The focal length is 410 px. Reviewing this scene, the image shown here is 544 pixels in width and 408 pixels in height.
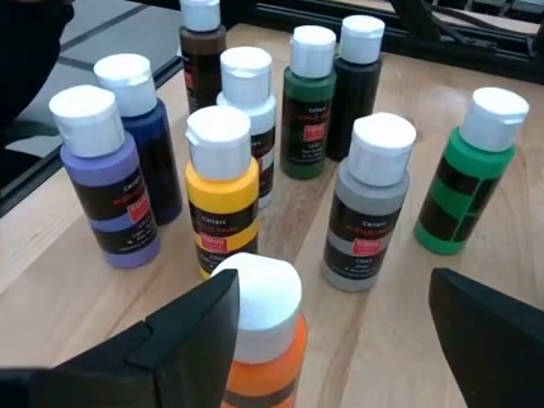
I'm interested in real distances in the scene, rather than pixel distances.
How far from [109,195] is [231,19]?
14.08 inches

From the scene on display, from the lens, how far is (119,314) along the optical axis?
0.22 metres

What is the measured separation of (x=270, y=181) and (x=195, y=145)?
104 millimetres

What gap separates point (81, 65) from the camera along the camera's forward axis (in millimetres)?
2093

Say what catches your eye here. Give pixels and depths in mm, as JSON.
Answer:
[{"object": "orange paint bottle", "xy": [260, 346], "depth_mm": 116}]

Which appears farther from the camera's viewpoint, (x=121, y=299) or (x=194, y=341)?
(x=121, y=299)

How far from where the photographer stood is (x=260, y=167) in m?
0.25

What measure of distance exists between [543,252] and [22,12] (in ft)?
1.87

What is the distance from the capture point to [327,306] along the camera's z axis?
224 millimetres

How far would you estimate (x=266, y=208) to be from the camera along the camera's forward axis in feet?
0.91

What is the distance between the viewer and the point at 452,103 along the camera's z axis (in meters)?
0.38

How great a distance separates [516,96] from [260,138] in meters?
0.13

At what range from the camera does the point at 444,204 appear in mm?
226

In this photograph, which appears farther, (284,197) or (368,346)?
(284,197)

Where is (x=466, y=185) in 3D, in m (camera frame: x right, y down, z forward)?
(0.102, -0.010, 0.211)

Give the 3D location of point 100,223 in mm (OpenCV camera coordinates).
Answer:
(-86, 10, 213)

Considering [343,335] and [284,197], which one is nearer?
[343,335]

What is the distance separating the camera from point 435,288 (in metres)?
0.10
